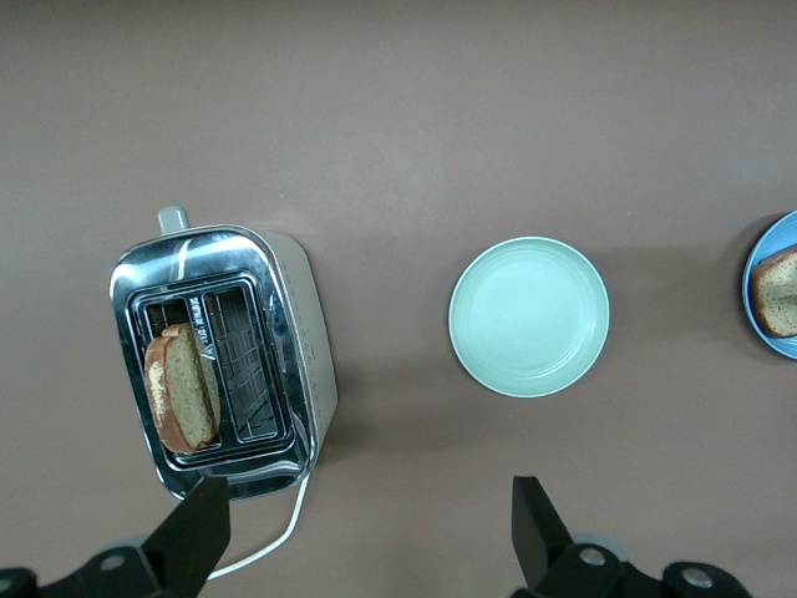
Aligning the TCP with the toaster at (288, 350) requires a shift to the left.
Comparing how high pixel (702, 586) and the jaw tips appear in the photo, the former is lower.
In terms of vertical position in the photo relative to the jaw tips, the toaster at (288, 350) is further up.
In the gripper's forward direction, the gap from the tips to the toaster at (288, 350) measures 264 mm.
